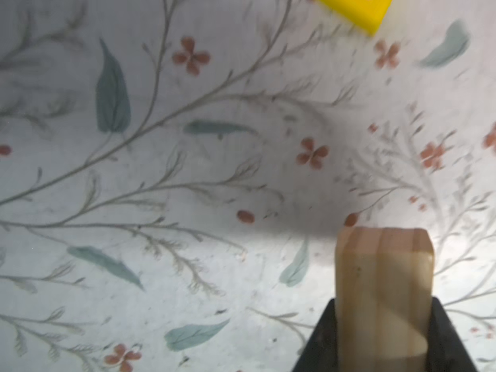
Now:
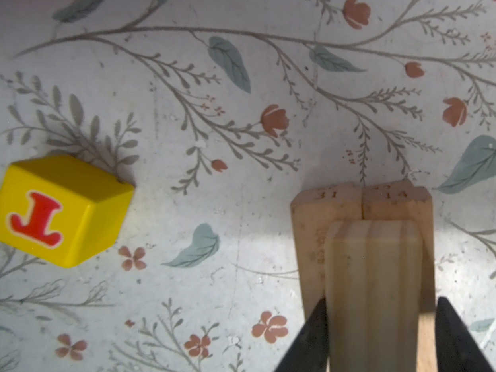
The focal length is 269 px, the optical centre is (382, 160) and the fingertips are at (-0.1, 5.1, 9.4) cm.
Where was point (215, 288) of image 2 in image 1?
[457, 92]
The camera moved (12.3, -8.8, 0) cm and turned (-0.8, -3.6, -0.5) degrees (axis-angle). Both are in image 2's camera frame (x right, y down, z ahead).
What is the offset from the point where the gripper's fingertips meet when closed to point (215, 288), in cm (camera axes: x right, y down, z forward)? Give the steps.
Match in image 1: (457, 92)
Lens distortion: small
Without the rotation = (457, 92) rotated by (0.8, 3.6, 0.5) degrees = (477, 87)
Shift in x = 477 - 215 = 262 px
Pixels from centre = 477 - 382 = 95 px
Depth = (focal length × move right - pixels from centre × move ahead) / shift = (269 × 12.3 - 95 × 0) / 262 = (3308.7 - 0) / 262 = 3308.7 / 262 = 12.6 cm
Right of the camera ≈ -7.8 cm
Down from the camera ≈ 5.6 cm
Offset = (right, down, depth) - fingertips = (-7.8, 5.6, 12.6) - (-0.1, 5.1, 9.4) = (-7.7, 0.5, 3.2) cm
Between the fingers? no
